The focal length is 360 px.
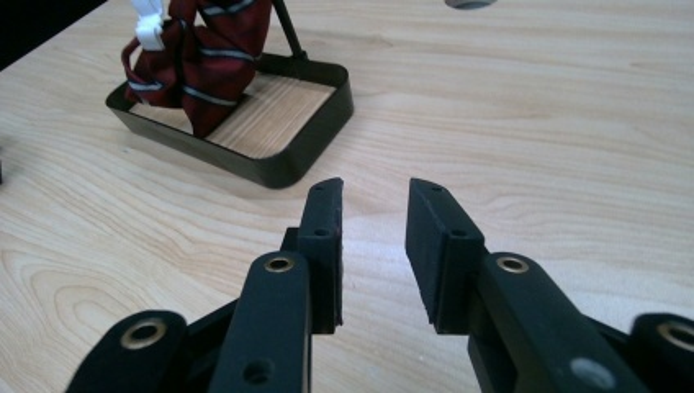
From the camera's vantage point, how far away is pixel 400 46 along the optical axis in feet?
0.997

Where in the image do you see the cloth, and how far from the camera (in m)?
[200,61], 0.240 m

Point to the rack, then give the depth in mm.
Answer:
(303, 156), 226 mm

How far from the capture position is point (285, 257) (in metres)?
0.074

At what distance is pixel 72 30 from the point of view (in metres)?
0.499

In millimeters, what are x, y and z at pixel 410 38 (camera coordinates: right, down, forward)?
(56, -138, 308)

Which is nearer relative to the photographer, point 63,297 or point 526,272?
point 526,272

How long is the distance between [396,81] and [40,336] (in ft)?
0.932

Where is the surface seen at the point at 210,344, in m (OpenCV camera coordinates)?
(-0.025, 0.027, 0.065)

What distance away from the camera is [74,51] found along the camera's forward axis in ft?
1.474

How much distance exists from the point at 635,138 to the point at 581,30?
0.381 ft

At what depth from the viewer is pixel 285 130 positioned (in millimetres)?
253

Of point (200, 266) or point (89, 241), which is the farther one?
point (89, 241)

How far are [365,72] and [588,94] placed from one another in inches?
6.21

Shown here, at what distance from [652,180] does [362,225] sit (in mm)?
153

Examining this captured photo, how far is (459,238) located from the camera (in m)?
0.075

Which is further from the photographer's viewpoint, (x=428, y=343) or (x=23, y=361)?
(x=23, y=361)

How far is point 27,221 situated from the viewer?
26.8cm

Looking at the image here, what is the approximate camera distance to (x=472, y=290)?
3.05 inches
